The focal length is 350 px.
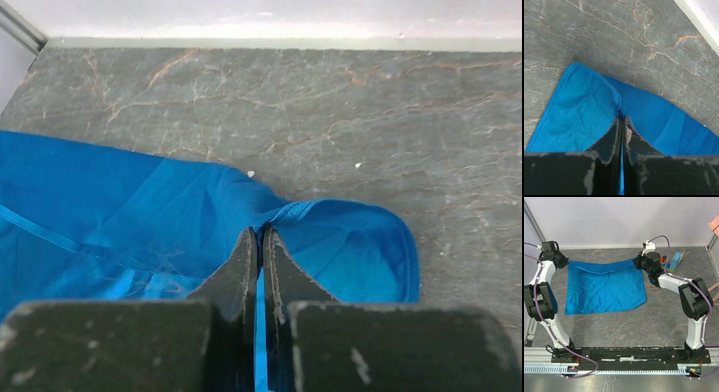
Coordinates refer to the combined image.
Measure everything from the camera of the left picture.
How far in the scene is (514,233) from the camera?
23.4 centimetres

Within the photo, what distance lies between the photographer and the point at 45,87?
0.53 meters

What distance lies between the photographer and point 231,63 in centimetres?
40.0

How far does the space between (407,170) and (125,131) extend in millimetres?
320

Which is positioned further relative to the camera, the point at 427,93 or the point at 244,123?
the point at 244,123

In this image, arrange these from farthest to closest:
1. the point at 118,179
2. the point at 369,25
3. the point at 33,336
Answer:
the point at 118,179
the point at 369,25
the point at 33,336

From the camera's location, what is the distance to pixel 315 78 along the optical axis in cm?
34.8

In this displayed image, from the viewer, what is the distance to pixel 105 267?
0.34 m

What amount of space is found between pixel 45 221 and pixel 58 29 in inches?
15.59

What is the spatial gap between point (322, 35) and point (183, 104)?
0.559ft

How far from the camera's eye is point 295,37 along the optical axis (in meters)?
0.38

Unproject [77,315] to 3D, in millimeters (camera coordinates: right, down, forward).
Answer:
(-18, 12, 34)

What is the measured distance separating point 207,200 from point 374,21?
0.769ft

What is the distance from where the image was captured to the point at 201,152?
14.36 inches

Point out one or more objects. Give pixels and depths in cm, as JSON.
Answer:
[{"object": "napkin", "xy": [126, 204], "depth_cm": 35.4}]

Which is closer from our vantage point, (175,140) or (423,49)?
(423,49)

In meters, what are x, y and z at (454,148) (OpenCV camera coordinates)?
(0.151, -0.036, 0.271)

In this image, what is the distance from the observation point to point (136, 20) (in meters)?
0.48
